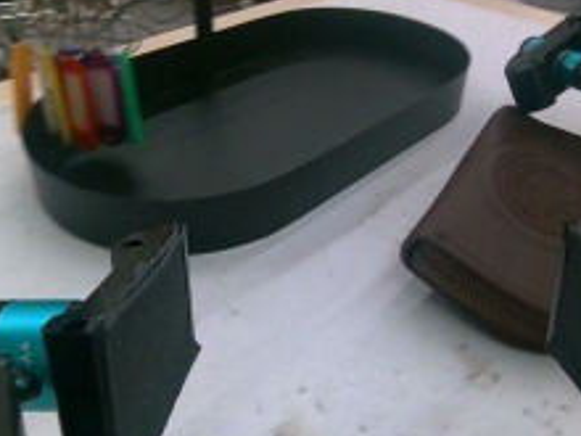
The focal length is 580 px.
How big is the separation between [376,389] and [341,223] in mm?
99

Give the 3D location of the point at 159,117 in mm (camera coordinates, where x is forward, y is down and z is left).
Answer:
(362, -61, 79)

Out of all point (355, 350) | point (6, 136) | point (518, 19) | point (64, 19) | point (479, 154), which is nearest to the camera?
point (355, 350)

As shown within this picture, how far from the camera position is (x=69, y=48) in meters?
0.280

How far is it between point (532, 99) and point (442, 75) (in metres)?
0.151

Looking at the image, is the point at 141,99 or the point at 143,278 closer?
the point at 143,278

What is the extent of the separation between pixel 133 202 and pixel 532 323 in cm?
16.3

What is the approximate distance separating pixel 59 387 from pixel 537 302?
0.577ft

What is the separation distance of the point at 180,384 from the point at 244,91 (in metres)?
0.315

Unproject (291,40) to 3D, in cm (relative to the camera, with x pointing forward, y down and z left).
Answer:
(44.4, -13.3, -0.2)

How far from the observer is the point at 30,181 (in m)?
0.303

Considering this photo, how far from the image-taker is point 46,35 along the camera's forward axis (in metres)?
0.276

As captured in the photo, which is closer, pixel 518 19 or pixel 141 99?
pixel 141 99

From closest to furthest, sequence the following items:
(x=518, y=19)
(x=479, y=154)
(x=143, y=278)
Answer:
(x=143, y=278) → (x=479, y=154) → (x=518, y=19)

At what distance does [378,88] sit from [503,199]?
0.193m

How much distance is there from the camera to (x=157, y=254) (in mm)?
95

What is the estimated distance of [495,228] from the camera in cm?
22.2

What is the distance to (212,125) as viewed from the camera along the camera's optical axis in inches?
14.02

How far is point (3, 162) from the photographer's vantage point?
0.317 metres

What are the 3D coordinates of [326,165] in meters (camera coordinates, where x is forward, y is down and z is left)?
(0.278, -0.025, -0.018)

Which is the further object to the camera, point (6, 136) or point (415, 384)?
point (6, 136)

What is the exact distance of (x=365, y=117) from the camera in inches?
14.51

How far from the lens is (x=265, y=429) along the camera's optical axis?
0.186 metres
